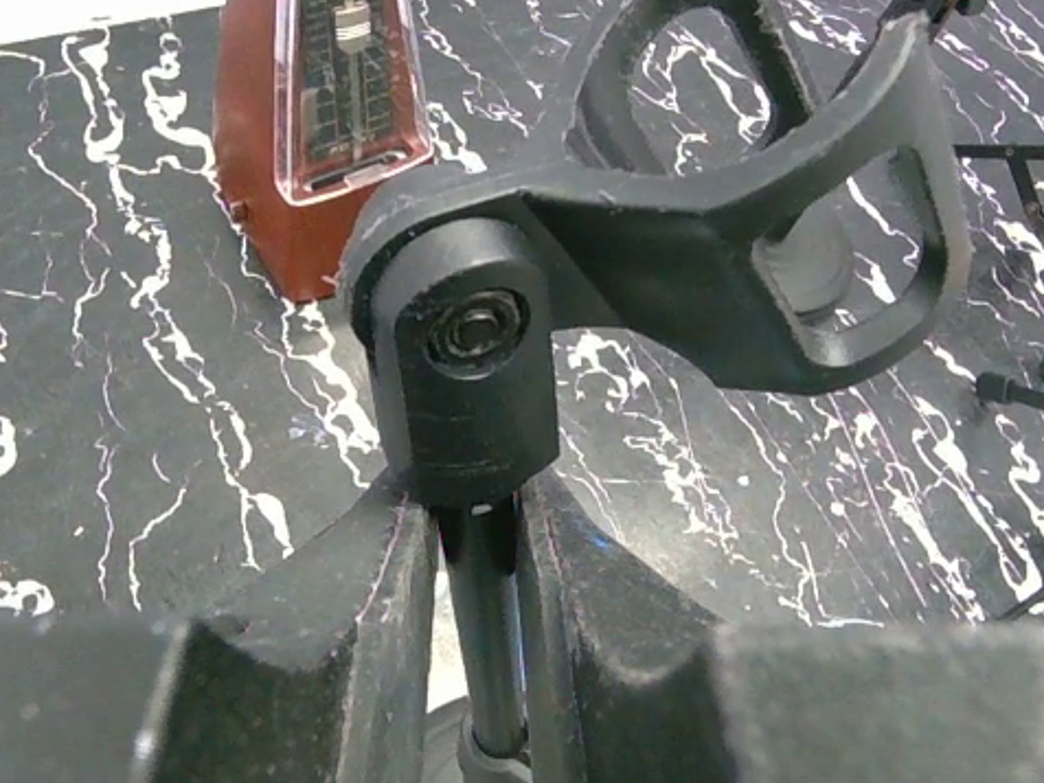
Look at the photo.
To make the red-brown wooden metronome as far from the camera as the round black swivel joint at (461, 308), which way would the red-brown wooden metronome need to move, toward the camera or away from the camera?
Toward the camera
If depth is the z coordinate along the optical axis, pointing away from the lens, is the depth of the red-brown wooden metronome lower than that of the round black swivel joint?
No
